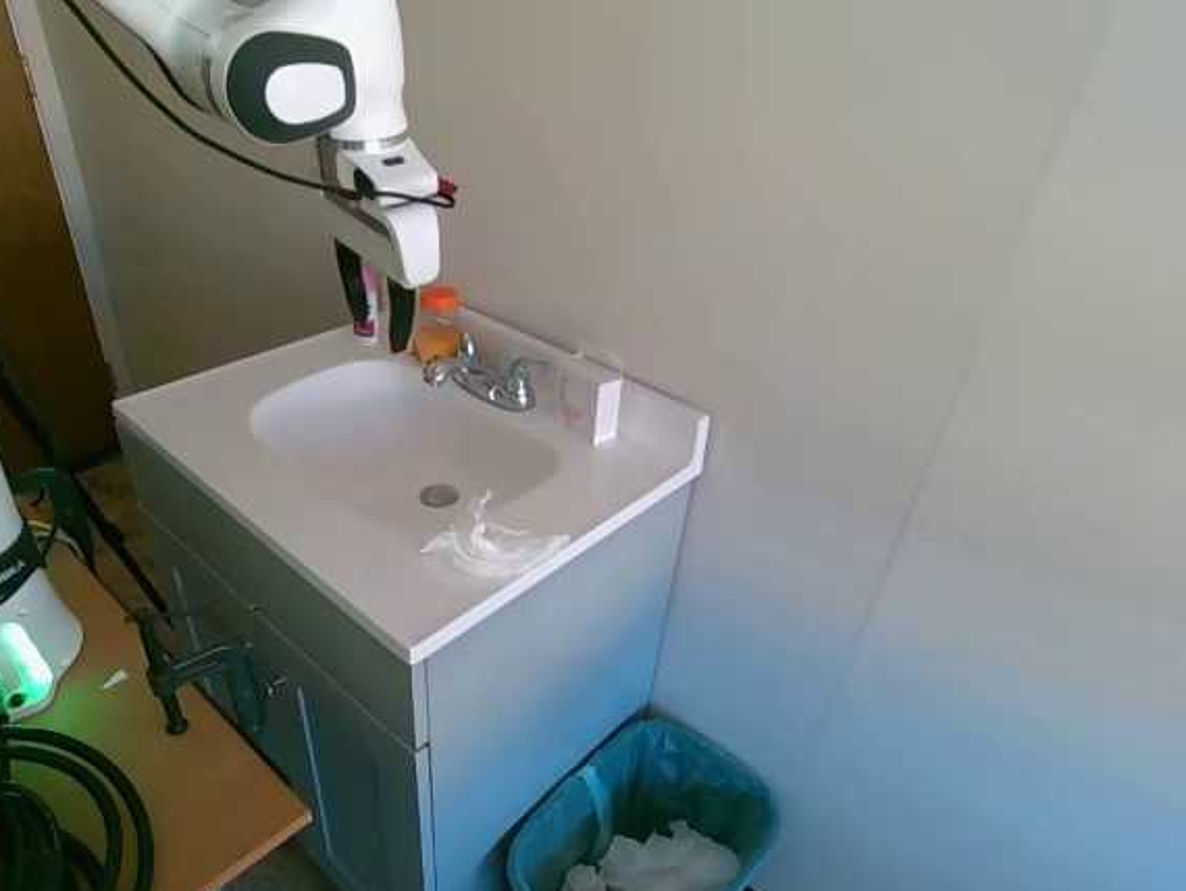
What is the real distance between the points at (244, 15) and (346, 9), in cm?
8.1
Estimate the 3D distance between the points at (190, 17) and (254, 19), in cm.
8.6
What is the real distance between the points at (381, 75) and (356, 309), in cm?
26.8
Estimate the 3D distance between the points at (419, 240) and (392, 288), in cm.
7.6
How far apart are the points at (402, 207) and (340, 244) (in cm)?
16.2
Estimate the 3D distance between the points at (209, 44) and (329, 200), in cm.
20.3
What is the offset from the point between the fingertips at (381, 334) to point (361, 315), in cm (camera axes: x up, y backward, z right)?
2.5, -1.9, -2.7
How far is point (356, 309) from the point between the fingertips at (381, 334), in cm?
4.4
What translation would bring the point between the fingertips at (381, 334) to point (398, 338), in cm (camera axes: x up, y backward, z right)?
-1.4, 4.5, 2.5
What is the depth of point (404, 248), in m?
0.755
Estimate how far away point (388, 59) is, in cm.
70.8
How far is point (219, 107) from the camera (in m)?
0.681
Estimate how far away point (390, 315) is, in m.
0.849
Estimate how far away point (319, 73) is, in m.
0.663
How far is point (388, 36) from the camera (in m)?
0.699
